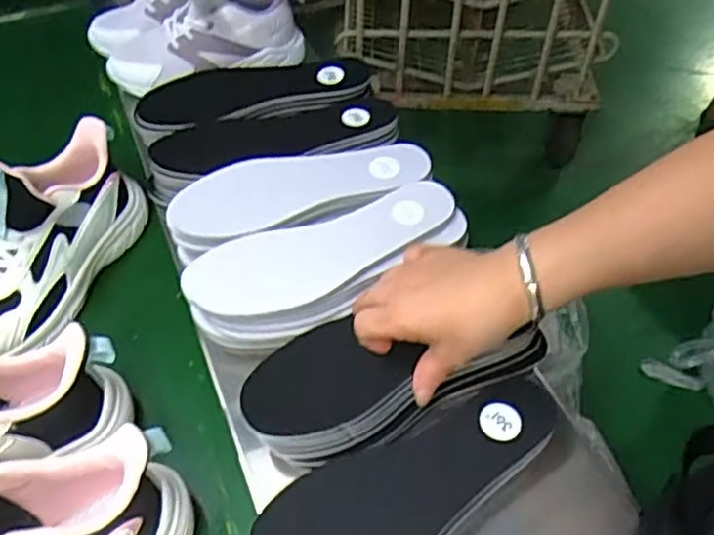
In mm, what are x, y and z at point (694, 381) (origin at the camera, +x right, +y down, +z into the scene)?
(683, 231, 1448)

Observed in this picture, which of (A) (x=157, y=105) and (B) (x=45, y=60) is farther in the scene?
(B) (x=45, y=60)

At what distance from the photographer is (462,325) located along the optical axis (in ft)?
1.402

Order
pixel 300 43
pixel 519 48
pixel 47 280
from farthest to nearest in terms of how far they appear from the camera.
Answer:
pixel 519 48, pixel 300 43, pixel 47 280

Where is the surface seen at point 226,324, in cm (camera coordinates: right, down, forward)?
(-10.0, 4.3, 51.9)

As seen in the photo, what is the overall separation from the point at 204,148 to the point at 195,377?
0.239 m

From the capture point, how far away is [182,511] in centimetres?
45.9

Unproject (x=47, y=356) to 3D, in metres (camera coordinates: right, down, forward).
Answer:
(-0.220, 0.064, 0.477)

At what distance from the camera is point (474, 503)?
45.1cm

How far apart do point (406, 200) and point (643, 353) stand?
1.114 m

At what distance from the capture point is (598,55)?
1.809 m

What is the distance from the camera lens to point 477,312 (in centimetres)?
42.6

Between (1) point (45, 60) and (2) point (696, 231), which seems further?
(1) point (45, 60)

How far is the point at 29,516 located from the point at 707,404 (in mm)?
1356

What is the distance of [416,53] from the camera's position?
186.9 cm

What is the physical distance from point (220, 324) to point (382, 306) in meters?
0.135

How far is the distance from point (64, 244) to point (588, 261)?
16.46 inches

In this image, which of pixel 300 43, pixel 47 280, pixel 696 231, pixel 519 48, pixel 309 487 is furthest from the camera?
pixel 519 48

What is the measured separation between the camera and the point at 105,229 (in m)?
0.614

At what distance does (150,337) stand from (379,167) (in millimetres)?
251

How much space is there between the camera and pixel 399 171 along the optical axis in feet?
2.013

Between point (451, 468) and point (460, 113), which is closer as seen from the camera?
point (451, 468)

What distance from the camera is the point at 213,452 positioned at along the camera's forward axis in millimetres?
516
